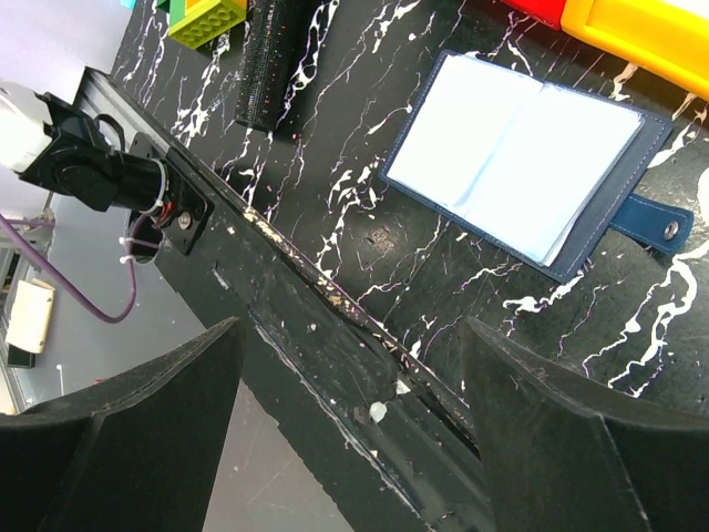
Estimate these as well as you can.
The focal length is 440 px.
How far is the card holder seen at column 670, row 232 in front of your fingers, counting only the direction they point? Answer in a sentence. Counting only the direction the gripper points, the card holder seen at column 670, row 232 is ahead of the jaw tips by 66 mm.
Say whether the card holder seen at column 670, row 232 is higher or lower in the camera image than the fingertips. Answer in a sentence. The card holder seen at column 670, row 232 is higher in the camera image.
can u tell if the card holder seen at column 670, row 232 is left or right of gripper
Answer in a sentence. Measured against the claw, the card holder seen at column 670, row 232 lies right.
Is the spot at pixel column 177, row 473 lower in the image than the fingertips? Yes.
